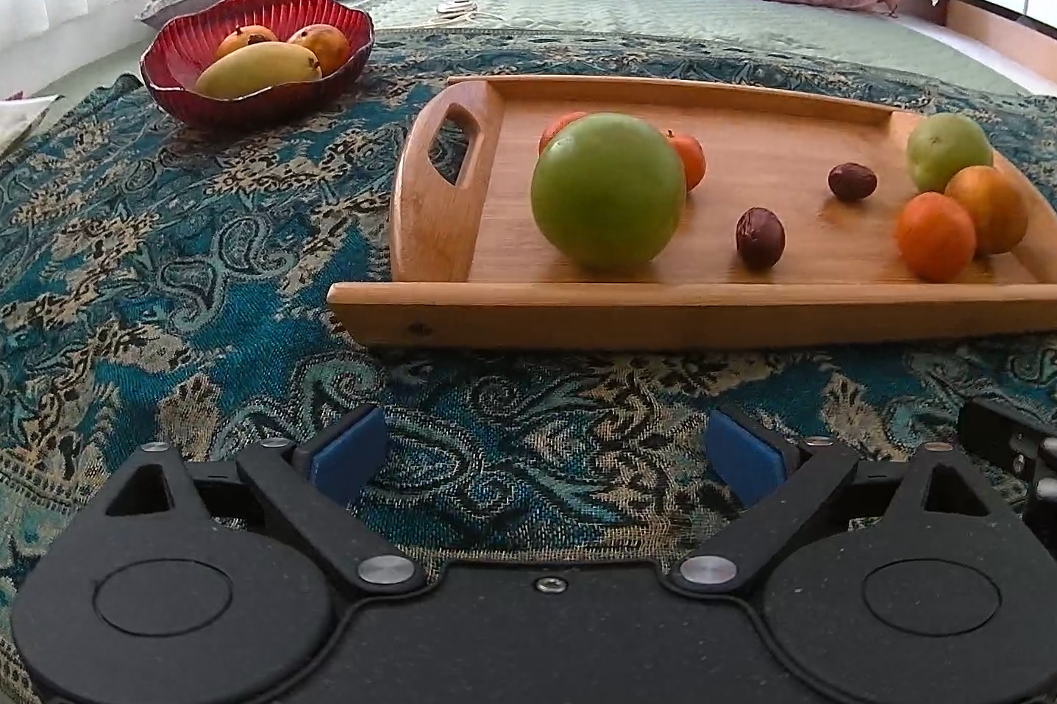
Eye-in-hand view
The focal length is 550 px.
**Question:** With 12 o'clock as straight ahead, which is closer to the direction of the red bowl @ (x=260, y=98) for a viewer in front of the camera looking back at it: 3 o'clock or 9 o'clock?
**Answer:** 3 o'clock

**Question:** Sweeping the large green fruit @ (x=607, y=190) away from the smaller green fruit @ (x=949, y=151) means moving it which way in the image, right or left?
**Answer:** left

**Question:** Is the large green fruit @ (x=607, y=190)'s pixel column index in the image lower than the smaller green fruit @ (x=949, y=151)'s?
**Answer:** yes

